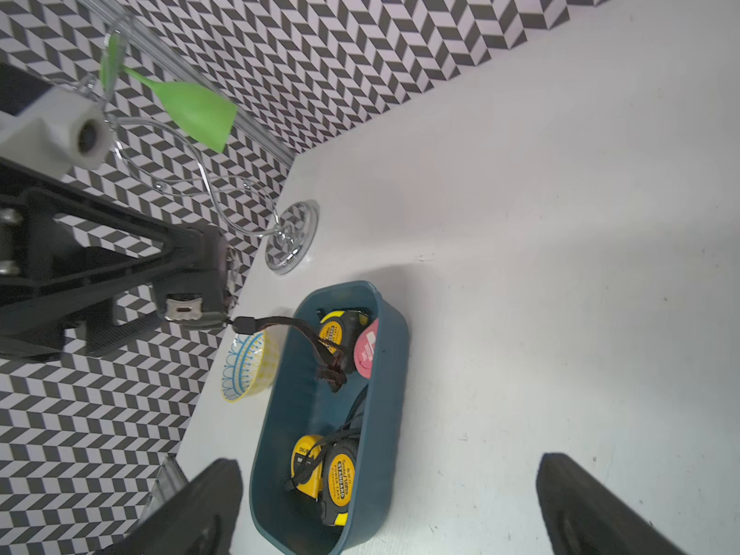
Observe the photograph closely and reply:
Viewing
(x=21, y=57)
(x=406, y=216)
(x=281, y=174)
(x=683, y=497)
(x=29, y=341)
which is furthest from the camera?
(x=281, y=174)

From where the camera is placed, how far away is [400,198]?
0.436 m

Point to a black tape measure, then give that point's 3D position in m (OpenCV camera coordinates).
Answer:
(340,474), at (-0.028, 0.172, 0.284)

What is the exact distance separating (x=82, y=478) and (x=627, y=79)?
0.958 meters

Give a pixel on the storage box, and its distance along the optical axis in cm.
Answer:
(281, 432), 35.4 cm

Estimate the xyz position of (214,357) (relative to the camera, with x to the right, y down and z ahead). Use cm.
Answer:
(-33.2, 16.2, 65.0)

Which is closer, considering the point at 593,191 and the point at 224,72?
the point at 593,191

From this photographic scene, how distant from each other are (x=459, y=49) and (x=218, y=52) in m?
0.434

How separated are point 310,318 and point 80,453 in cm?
53.3

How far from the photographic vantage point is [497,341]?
275 millimetres

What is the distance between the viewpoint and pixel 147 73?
59.0 cm

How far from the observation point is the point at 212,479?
0.258 ft

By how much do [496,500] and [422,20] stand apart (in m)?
0.519

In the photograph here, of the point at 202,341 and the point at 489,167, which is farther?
the point at 202,341

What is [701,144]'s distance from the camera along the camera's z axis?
0.238m

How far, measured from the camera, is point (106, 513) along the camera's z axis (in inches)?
22.47

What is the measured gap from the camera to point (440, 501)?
0.255 m

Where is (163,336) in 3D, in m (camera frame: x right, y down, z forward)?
(-0.433, 0.116, 0.631)

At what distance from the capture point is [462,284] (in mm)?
319
